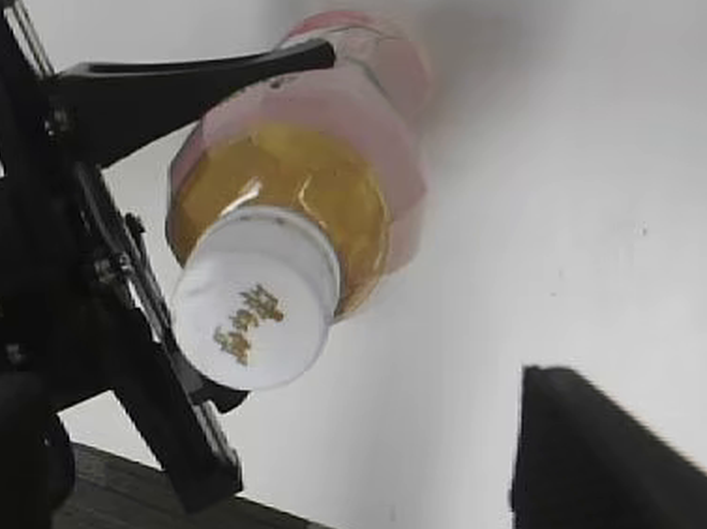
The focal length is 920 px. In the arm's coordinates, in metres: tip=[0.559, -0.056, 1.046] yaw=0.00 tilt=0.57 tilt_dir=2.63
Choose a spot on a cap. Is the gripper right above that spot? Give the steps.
Cap: pixel (257, 312)
Where the gripper would land: (612, 212)
Gap right in the image ≈ -0.026 m
Gap up in the image ≈ 0.006 m (as if seen from straight overhead; perspective puts the point's pixel below the landing spot)
Image right, in the arm's axes = (cos(yaw), sin(yaw)) = (cos(0.00), sin(0.00)) = (1.000, 0.000)
Image up, in the arm's axes = (-sin(yaw), cos(yaw)) = (0.000, 1.000)
Move = gap right · image right + gap up · image up = -0.026 · (1.000, 0.000) + 0.006 · (0.000, 1.000) = (-0.026, 0.006) m
Goal = tip + move = (0.559, -0.056) + (-0.026, 0.006) = (0.533, -0.050) m
Length of the move = √((-0.026)² + 0.006²) = 0.027 m
Lined up (within 0.02 m)? 0.027 ≥ 0.02, so no
